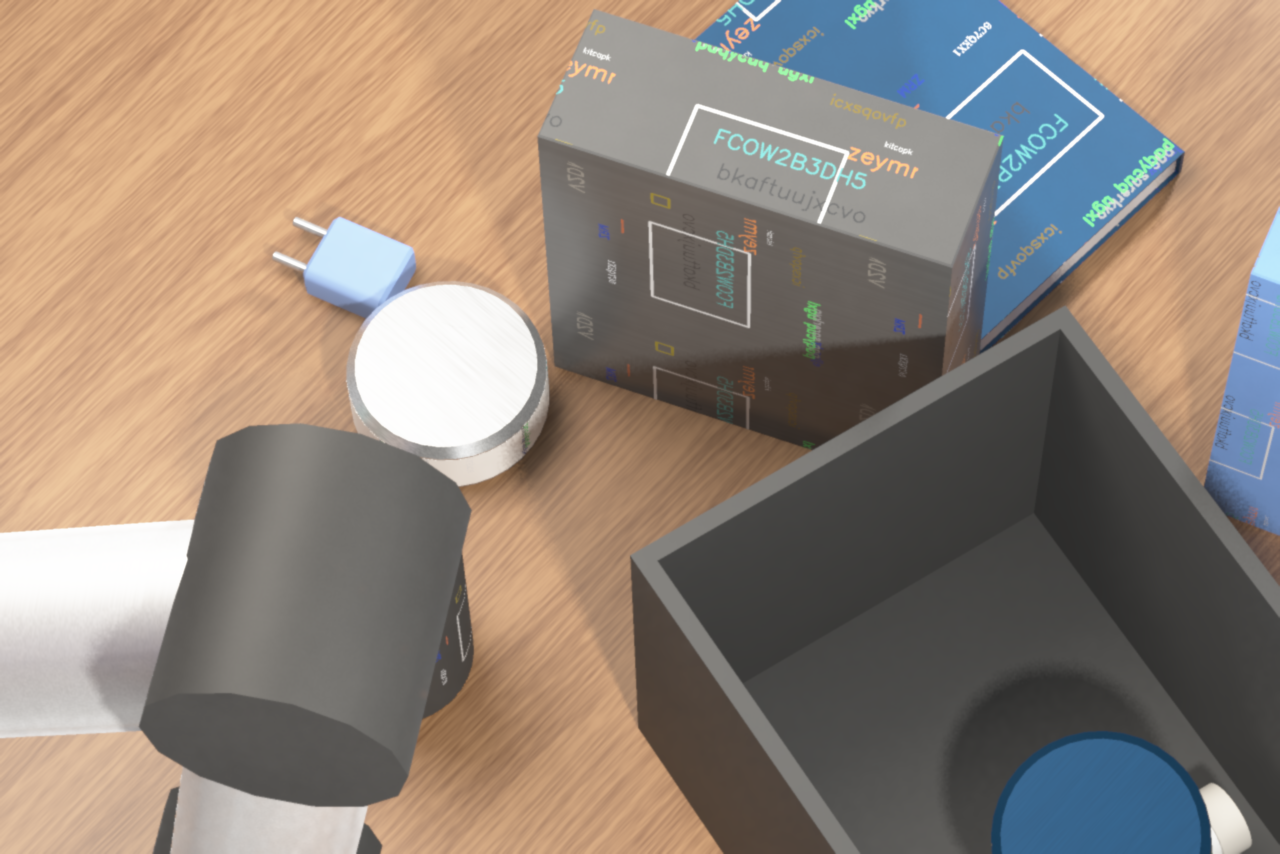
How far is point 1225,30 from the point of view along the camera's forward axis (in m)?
1.983

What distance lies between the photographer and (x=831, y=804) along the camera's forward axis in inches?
71.58

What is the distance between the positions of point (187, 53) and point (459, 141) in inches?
5.17

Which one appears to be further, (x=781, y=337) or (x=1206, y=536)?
(x=781, y=337)

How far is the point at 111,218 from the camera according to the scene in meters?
1.950

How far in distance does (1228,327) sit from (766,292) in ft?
0.801

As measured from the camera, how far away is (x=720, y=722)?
1.693 m

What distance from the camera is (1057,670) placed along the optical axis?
184.3cm

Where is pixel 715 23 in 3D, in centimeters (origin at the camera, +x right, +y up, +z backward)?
(3.3, 17.9, -196.8)

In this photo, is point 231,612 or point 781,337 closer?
point 231,612

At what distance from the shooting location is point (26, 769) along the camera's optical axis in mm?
1834

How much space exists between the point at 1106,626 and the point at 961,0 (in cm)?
30.2

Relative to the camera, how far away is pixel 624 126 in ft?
5.702

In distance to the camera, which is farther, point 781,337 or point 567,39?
point 567,39

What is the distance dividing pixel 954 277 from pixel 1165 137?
0.815 feet

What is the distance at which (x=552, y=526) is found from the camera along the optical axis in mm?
1880

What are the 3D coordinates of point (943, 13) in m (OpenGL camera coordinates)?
(0.135, 0.183, -1.969)
